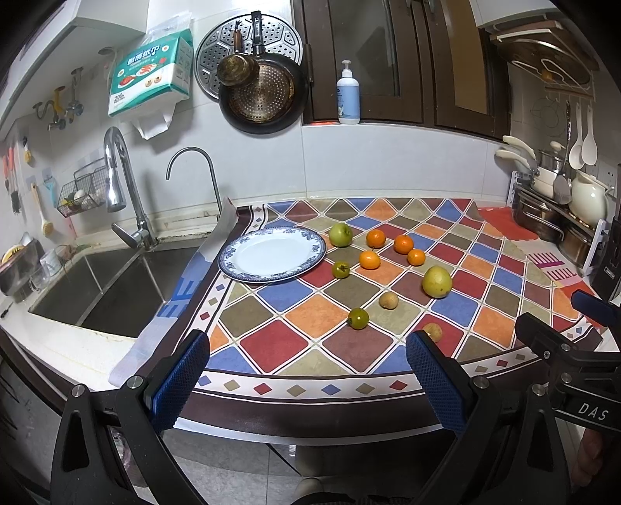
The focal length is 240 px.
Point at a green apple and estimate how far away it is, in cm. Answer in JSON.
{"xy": [339, 235], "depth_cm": 47.4}
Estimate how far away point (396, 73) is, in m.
0.505
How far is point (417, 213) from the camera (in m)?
0.618
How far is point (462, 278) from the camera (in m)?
0.375
